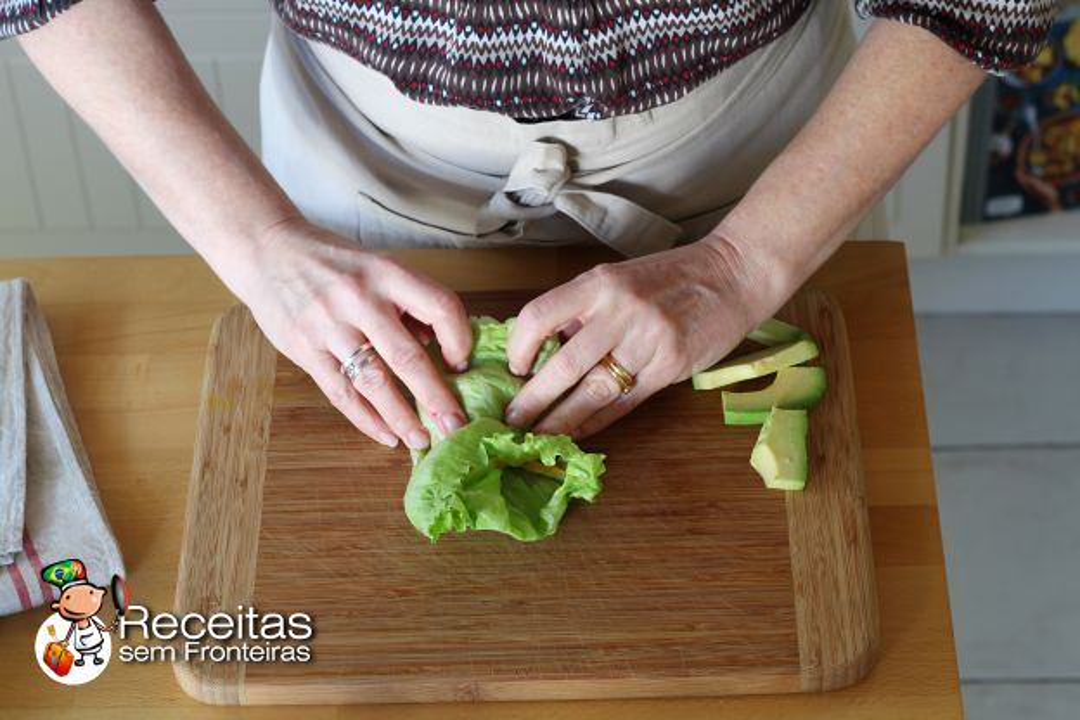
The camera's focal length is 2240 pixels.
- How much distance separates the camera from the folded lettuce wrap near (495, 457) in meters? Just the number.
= 1.33
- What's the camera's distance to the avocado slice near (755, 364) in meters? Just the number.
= 1.39
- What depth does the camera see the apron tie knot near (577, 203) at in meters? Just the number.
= 1.45
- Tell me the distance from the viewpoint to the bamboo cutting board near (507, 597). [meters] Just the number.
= 1.29
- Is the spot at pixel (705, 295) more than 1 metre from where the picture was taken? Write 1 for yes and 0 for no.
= 1
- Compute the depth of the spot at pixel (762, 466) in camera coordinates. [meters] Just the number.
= 1.34
